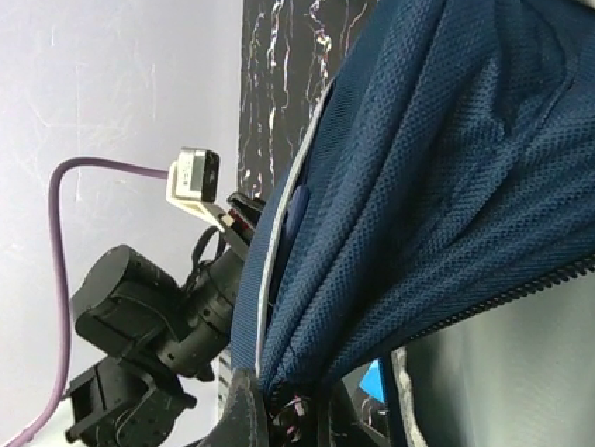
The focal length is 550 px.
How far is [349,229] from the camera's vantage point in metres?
0.105

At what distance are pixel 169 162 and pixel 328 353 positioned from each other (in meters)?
0.713

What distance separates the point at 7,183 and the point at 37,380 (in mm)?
282

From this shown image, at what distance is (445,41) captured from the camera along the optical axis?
0.104m

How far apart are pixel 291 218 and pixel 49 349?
0.759 m

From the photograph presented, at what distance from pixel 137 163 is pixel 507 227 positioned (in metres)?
0.713

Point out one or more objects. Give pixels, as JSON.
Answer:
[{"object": "blue mesh fabric", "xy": [478, 169]}]

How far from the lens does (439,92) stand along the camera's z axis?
0.105 metres

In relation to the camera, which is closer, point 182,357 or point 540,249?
point 540,249

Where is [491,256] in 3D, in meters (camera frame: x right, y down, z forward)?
(0.038, 0.006, 0.108)

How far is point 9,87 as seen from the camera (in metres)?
0.678

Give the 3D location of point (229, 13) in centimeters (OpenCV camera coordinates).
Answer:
(-9.5, -29.7, 76.6)

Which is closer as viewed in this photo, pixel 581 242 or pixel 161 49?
pixel 581 242

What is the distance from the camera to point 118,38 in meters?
0.715

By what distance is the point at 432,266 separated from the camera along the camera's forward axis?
109 mm

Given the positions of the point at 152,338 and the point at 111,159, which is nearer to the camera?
the point at 152,338

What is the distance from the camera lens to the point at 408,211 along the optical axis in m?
0.110

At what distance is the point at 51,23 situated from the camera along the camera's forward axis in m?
0.678
